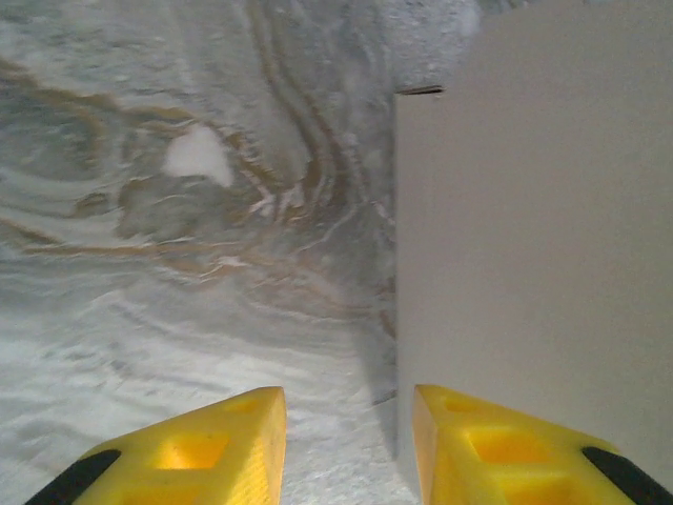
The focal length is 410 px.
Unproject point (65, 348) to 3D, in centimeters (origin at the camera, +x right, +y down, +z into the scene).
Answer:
(-8.4, 2.9, 12.4)

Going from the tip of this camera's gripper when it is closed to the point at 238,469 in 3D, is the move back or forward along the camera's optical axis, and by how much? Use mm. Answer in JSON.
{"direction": "back", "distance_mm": 34}

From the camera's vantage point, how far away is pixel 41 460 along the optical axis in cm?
12.9

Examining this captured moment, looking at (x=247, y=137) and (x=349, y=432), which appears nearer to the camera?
(x=247, y=137)

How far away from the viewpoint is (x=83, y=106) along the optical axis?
0.11m

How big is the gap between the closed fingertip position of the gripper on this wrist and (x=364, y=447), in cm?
13.6

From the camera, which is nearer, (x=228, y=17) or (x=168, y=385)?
(x=228, y=17)

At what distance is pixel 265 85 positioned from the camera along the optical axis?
0.445ft

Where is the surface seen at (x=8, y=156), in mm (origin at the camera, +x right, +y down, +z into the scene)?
(-86, -25, 105)

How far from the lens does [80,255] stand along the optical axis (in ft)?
0.39

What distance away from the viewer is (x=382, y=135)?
6.53 inches

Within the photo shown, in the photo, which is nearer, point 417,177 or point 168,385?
point 168,385

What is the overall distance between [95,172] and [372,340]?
0.13 m

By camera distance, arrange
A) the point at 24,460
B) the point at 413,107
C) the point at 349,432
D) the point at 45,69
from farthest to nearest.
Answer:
1. the point at 349,432
2. the point at 413,107
3. the point at 24,460
4. the point at 45,69

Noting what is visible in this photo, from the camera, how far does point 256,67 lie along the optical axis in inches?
5.22

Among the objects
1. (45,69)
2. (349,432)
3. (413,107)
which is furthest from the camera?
(349,432)

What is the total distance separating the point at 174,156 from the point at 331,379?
116 mm

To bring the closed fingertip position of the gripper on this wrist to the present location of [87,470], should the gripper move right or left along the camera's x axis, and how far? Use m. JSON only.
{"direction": "left", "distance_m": 0.038}

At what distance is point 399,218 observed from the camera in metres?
0.18

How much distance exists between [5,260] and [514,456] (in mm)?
132

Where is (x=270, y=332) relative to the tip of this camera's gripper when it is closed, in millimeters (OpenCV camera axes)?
(-29, -4, 70)

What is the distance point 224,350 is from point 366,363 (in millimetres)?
72

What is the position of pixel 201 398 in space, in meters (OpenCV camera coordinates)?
(-0.052, 0.054, 0.154)

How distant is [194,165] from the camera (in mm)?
130

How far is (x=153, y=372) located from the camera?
141mm

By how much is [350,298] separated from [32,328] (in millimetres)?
112
